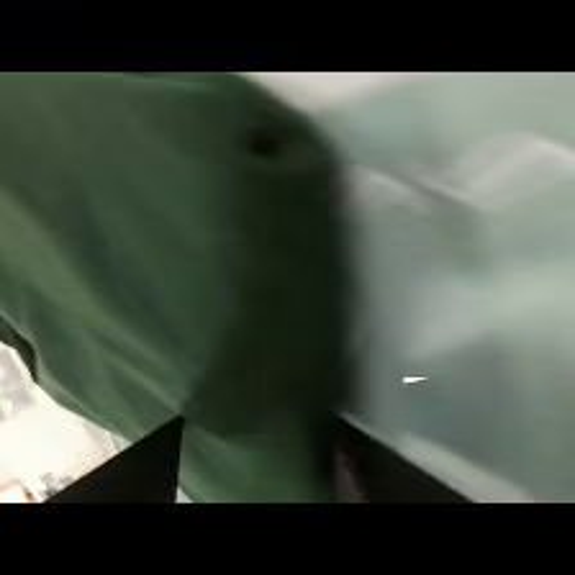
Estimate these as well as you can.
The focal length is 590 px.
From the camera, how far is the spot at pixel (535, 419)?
Approximately 12.5 centimetres.

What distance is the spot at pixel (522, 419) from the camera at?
Approximately 12.7 centimetres.

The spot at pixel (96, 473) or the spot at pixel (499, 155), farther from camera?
My answer is the spot at pixel (96, 473).

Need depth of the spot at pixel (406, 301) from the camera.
It's roughly 13.8 centimetres from the lens.

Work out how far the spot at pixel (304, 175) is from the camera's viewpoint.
The camera is 14.4 centimetres from the spot at pixel (304, 175).

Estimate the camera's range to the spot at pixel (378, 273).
I'd estimate 14.1 centimetres.

